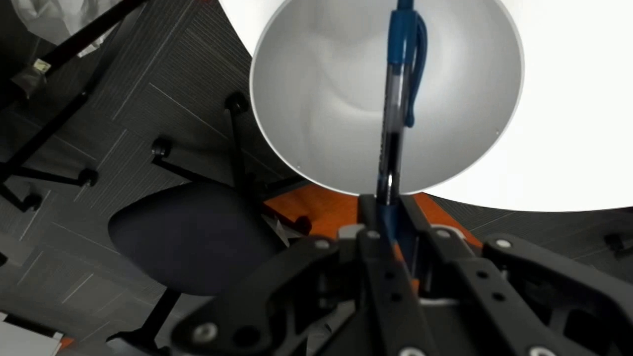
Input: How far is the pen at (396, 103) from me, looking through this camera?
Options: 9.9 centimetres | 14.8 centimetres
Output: 14.8 centimetres
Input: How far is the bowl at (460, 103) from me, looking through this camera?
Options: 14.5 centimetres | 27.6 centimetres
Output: 27.6 centimetres
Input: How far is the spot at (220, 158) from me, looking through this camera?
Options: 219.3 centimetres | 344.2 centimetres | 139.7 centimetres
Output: 139.7 centimetres
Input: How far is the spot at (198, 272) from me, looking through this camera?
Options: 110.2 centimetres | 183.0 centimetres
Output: 110.2 centimetres
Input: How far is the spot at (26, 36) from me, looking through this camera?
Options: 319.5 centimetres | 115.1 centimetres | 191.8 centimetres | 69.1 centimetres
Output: 115.1 centimetres
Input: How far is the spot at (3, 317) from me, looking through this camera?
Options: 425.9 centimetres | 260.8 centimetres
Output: 260.8 centimetres
